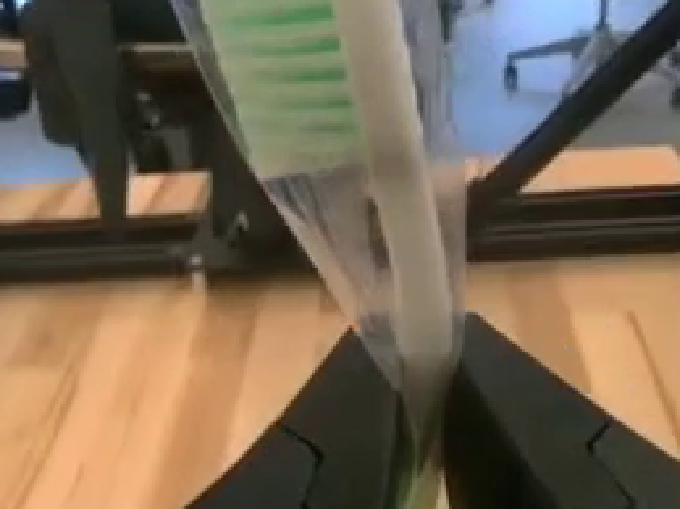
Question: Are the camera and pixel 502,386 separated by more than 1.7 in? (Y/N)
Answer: Y.

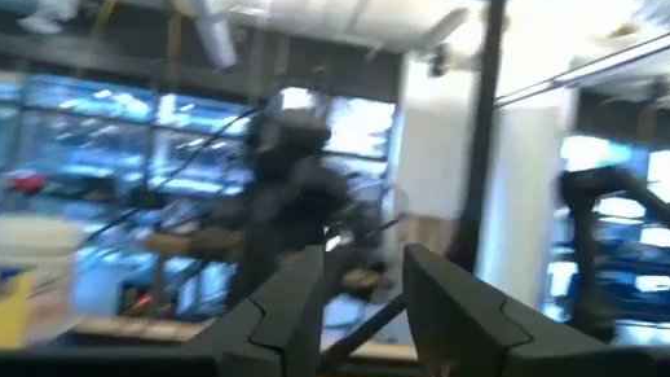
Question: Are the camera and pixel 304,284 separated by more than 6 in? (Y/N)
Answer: N.

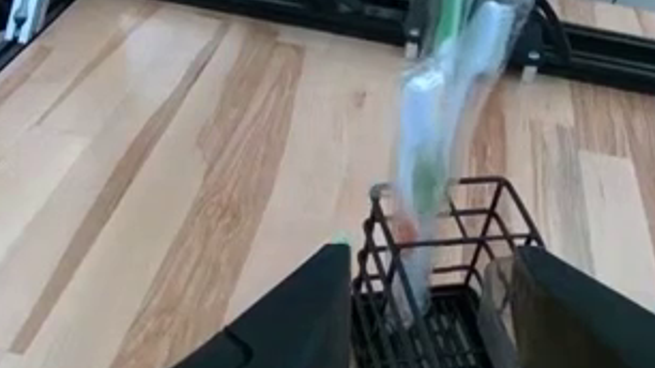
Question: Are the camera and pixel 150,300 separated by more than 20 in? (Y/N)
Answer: N.

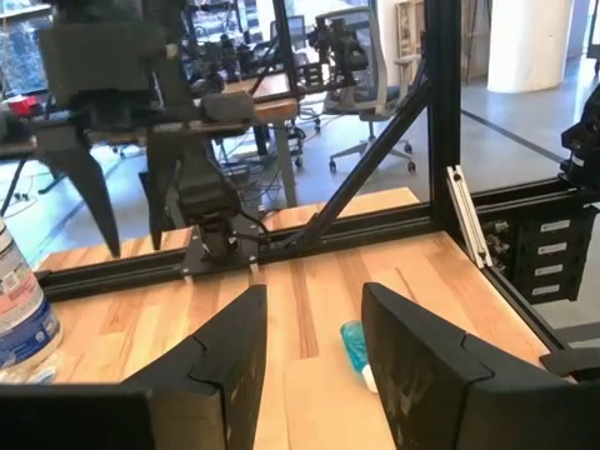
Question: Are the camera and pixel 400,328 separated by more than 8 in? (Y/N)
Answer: N.

